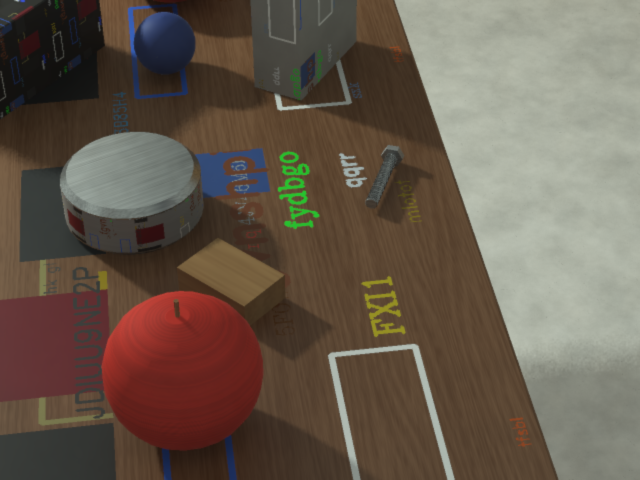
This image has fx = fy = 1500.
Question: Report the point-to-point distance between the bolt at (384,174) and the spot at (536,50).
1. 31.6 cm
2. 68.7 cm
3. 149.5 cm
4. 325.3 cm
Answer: 3

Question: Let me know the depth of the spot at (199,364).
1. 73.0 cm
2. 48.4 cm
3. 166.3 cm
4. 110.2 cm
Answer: 1

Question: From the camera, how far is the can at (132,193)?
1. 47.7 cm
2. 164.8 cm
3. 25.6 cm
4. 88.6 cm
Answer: 4

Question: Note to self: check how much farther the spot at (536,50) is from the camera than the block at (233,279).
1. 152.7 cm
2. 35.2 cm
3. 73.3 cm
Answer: 1

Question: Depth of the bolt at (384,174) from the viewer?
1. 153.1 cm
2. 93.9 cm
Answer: 2

